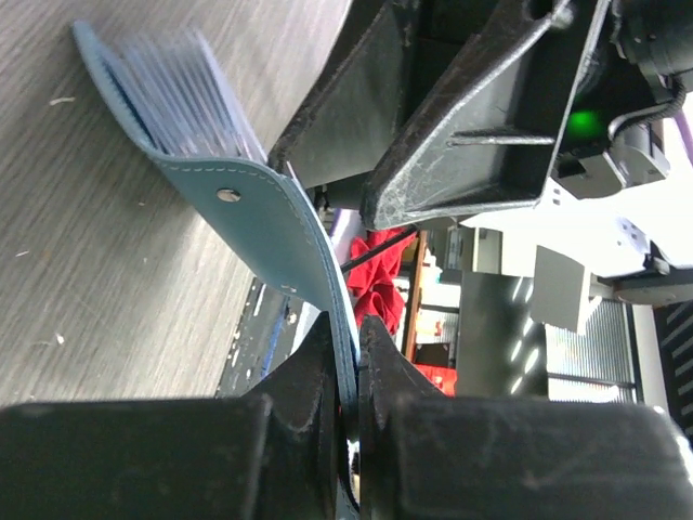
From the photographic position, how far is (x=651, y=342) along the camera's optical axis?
13.011ft

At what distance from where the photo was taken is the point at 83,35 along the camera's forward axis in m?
0.15

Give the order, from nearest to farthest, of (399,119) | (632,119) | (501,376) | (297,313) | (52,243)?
(52,243) < (399,119) < (632,119) < (297,313) < (501,376)

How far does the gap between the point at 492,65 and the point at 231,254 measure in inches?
7.41

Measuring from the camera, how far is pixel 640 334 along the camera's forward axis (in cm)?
400.3

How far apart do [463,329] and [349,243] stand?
11.888 ft

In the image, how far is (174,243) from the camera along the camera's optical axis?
0.709 feet

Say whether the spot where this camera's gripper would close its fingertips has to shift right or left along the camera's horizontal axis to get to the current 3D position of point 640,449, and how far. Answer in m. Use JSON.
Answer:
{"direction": "right", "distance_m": 0.020}

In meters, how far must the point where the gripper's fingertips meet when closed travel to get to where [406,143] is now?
0.06

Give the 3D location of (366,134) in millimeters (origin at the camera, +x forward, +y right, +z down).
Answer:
(178, 8, -47)

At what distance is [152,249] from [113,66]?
0.07m

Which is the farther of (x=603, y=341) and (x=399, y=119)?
(x=603, y=341)

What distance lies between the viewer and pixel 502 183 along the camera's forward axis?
0.557ft

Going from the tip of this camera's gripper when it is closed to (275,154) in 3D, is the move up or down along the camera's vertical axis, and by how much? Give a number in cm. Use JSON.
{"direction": "up", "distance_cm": 5.2}

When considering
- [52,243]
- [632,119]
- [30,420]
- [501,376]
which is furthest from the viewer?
[501,376]

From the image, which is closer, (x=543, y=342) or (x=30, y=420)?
(x=30, y=420)

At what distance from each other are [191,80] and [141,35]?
29mm

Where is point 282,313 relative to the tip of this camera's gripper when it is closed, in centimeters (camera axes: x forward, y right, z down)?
(21.6, -5.0, 2.3)

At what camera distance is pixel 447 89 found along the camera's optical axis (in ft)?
0.44

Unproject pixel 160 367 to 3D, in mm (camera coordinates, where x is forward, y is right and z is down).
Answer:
(215, -85, 50)

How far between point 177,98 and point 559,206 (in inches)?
12.50

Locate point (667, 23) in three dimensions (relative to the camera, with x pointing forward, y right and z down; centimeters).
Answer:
(19.4, 13.6, -10.0)

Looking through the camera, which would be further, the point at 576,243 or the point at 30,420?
the point at 576,243

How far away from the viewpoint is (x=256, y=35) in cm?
27.9

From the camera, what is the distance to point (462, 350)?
3.94 meters

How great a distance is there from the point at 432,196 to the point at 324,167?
1.70 inches

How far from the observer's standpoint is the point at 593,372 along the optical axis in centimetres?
396.4
